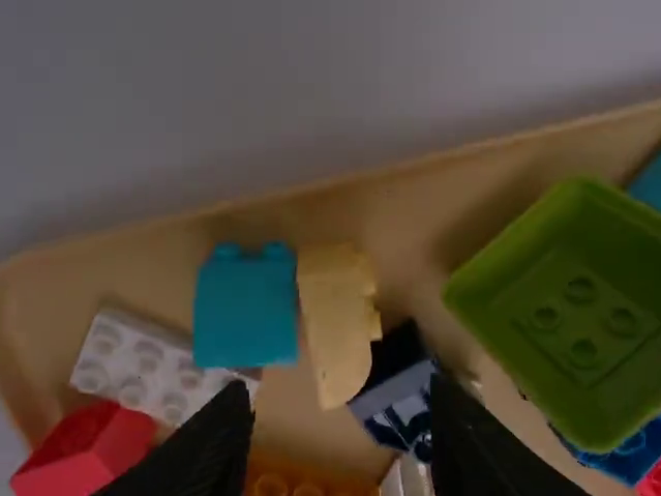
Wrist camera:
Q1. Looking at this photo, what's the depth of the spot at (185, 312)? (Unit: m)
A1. 0.158 m.

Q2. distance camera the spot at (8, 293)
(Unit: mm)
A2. 151 mm.

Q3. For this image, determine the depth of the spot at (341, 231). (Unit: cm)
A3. 15.3 cm.

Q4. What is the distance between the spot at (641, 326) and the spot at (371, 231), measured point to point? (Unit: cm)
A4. 9.0 cm.

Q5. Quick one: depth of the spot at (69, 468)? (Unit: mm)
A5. 138 mm.

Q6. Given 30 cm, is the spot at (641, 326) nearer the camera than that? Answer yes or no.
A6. Yes.

